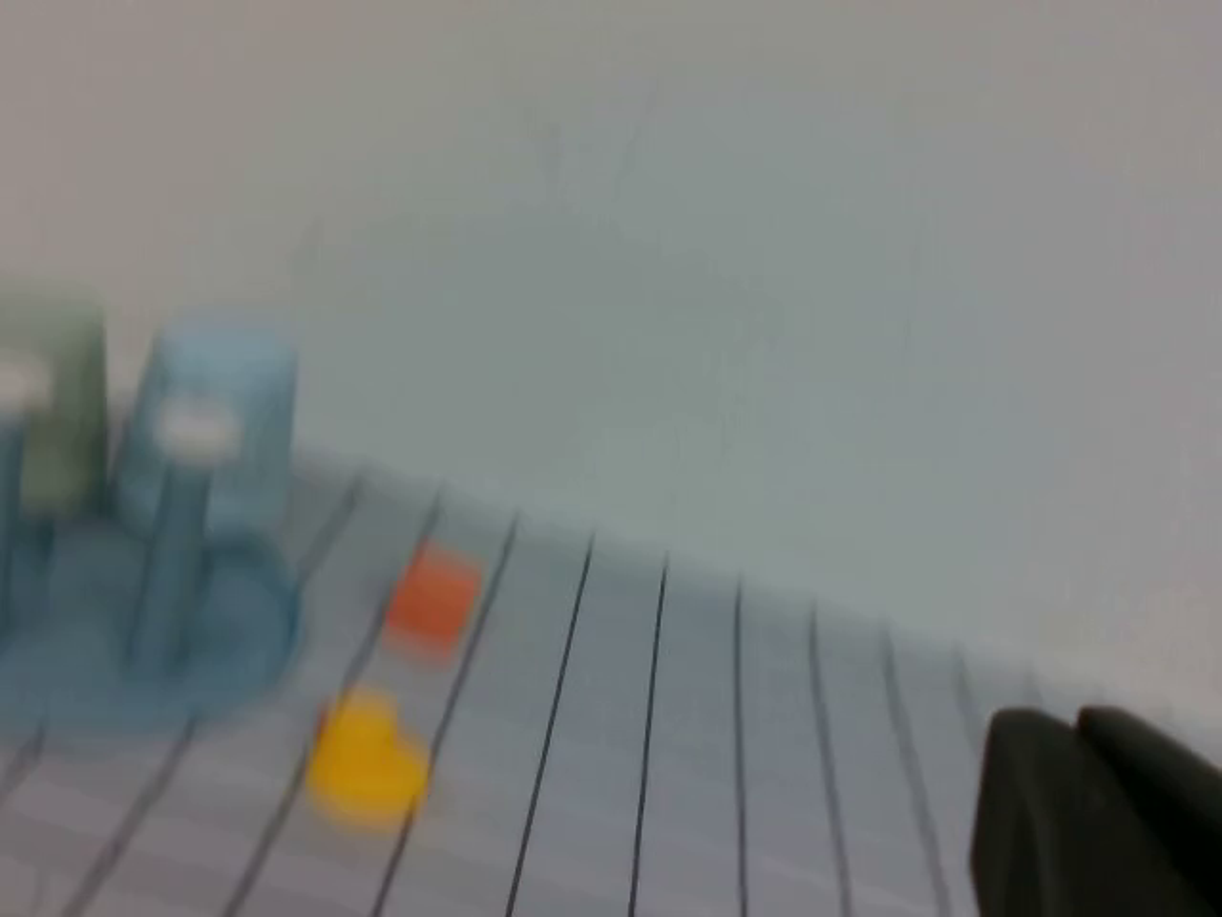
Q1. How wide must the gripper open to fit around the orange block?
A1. 0.034 m

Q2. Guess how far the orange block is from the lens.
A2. 0.512 m

